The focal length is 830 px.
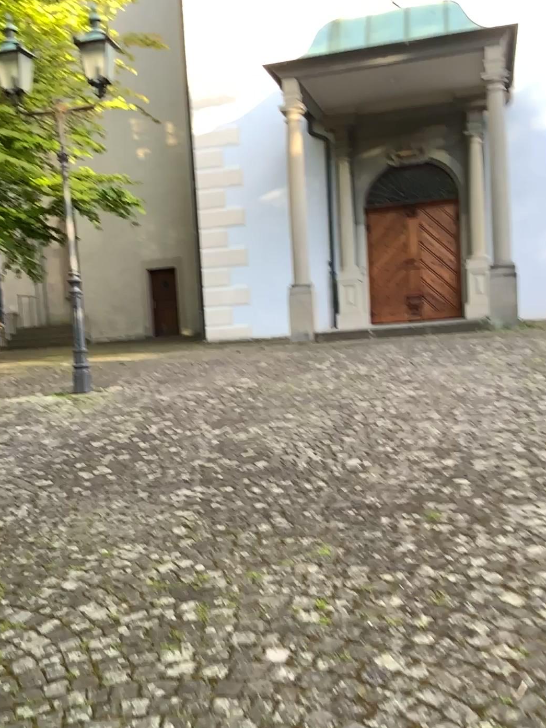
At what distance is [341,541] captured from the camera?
11.3ft

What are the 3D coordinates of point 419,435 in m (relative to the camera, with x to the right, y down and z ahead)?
(0.86, 0.43, 4.93)

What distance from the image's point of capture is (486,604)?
2719 millimetres

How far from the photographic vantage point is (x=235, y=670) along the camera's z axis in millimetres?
2426

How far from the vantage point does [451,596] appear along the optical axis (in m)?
2.80

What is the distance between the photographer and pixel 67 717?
7.33 ft

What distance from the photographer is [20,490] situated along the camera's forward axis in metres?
4.78

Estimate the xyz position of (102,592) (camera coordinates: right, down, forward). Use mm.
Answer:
(-650, 875, 3129)

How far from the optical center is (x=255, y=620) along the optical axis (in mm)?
2757

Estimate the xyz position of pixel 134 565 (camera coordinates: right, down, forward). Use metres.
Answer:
(-0.58, 0.83, 3.40)

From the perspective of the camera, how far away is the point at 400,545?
3330mm

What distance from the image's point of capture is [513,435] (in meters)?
4.70
